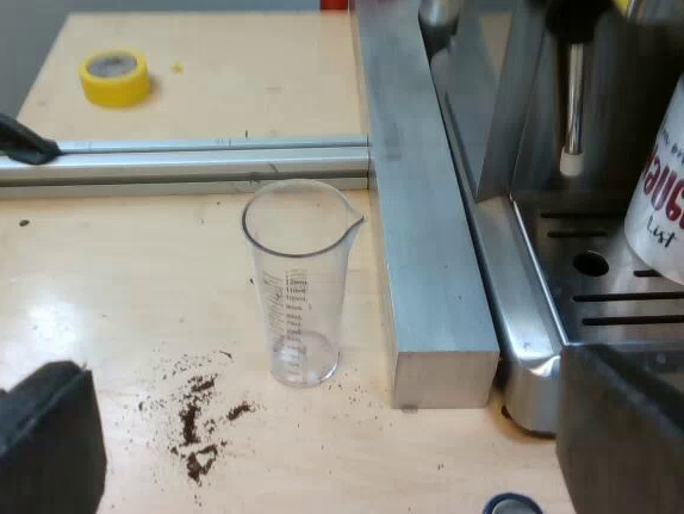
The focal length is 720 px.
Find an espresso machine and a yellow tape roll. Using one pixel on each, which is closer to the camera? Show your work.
Espresso machine: pixel (560, 66), depth ≈ 37.1 cm
Yellow tape roll: pixel (113, 75), depth ≈ 60.1 cm
Depths: 37.1 < 60.1
Answer: espresso machine
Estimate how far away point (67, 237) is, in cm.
49.3
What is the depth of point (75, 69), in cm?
64.8
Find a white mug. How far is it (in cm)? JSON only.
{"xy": [653, 227], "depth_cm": 37.9}
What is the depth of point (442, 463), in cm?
36.7
